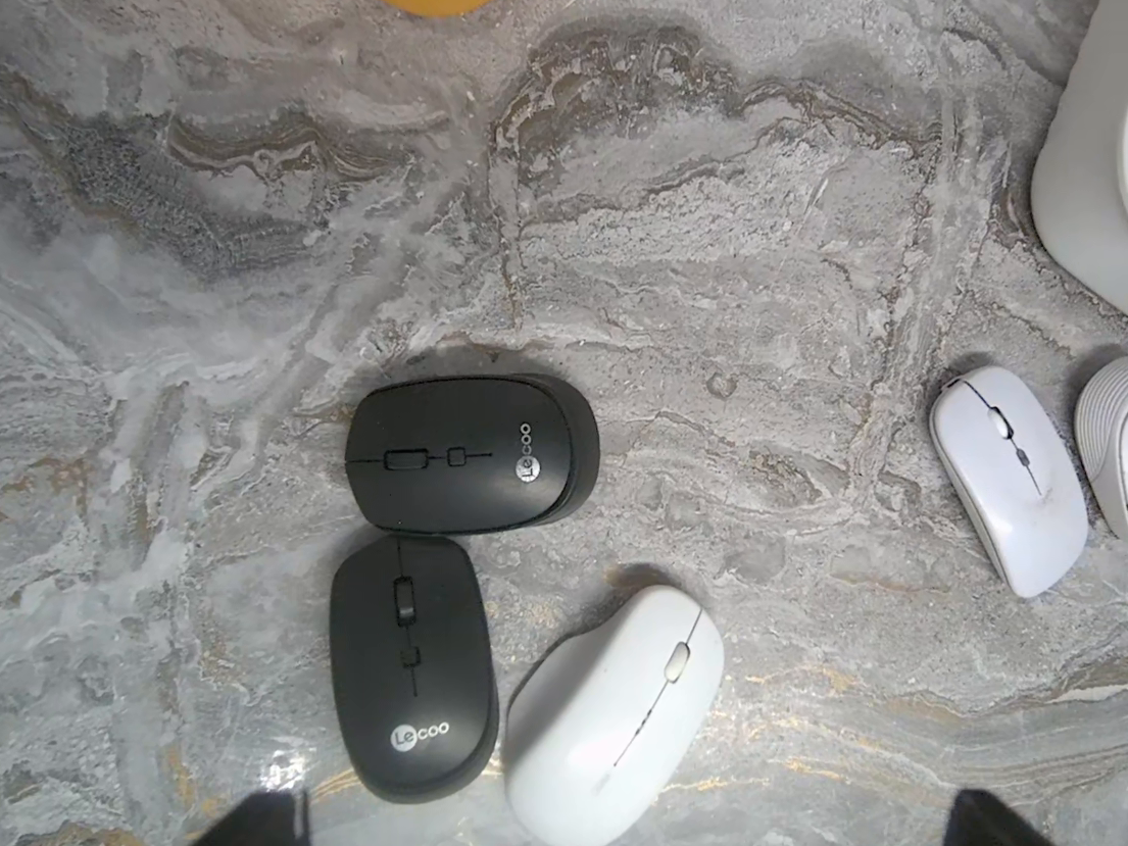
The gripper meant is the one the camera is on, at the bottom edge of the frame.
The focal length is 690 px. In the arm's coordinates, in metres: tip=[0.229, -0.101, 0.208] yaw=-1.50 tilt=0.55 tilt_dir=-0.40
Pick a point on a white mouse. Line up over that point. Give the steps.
White mouse: pixel (616, 714)
Going straight down, the gripper lands at: (501, 587)
Offset right in the image ~ 0.041 m
Offset up in the image ~ -0.044 m
Image right, in the arm's axes = (cos(yaw), sin(yaw)) = (cos(-1.50), sin(-1.50)) = (0.071, -0.997)
Image up, in the arm's axes = (-sin(yaw), cos(yaw)) = (0.997, 0.071)
Move = offset right * image right + offset up * image up = 0.041 * (0.071, -0.997) + (-0.044) * (0.997, 0.071) = (-0.041, -0.044) m
Target = tip + move = (0.229, -0.101) + (-0.041, -0.044) = (0.188, -0.145) m
Length of the move = sqrt((-0.041)**2 + (-0.044)**2) = 0.060 m
Already lined up (within 0.02 m)? 0.060 >= 0.02, so no
